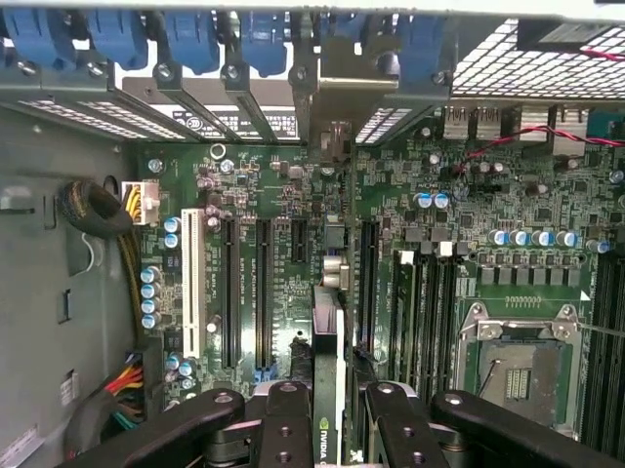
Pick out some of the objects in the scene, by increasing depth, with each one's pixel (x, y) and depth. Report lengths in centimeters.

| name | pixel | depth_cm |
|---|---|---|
| blue plastic latch | [191, 36] | 9.9 |
| blue plastic latch | [421, 36] | 9.9 |
| blue plastic latch | [41, 36] | 10.0 |
| blue plastic latch | [119, 35] | 10.0 |
| blue plastic latch | [263, 48] | 10.3 |
| blue plastic latch | [350, 25] | 10.4 |
| black cable bundle | [86, 205] | 16.4 |
| white pci slot | [192, 219] | 21.3 |
| black memory slot | [264, 227] | 21.5 |
| blue capacitor | [424, 200] | 21.5 |
| blue capacitor | [441, 201] | 21.7 |
| black memory slot | [299, 227] | 21.7 |
| blue capacitor | [171, 241] | 21.9 |
| blue capacitor | [150, 274] | 22.1 |
| blue capacitor | [148, 291] | 22.1 |
| black memory slot | [369, 240] | 22.2 |
| blue capacitor | [149, 306] | 22.3 |
| blue capacitor | [148, 322] | 22.4 |
| black memory slot | [230, 253] | 22.6 |
| green motherboard | [452, 271] | 22.6 |

